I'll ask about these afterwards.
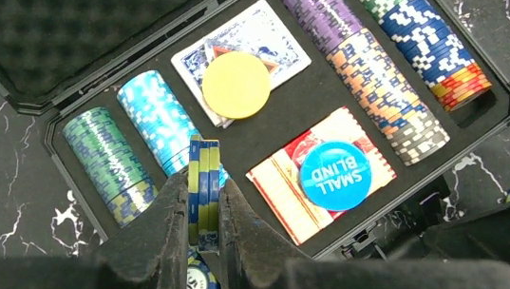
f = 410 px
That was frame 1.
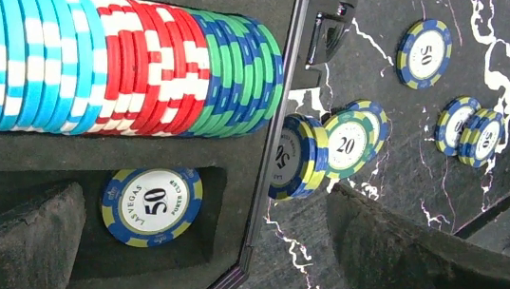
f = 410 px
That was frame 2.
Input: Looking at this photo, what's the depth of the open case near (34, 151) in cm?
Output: 11.0 cm
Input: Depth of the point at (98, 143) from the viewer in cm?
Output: 11.8 cm
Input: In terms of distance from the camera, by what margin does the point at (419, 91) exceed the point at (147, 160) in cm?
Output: 12.9 cm
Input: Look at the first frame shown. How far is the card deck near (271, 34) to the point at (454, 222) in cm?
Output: 19.1 cm
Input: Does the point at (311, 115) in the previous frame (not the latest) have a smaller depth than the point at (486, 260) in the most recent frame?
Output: No
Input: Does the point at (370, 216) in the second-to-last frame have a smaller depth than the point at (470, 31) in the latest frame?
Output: No
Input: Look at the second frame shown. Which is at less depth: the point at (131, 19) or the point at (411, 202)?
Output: The point at (131, 19)
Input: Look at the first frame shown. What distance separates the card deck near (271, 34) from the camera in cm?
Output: 32.4 cm
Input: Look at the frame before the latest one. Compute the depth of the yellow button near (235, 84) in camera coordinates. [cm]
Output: 30.2 cm
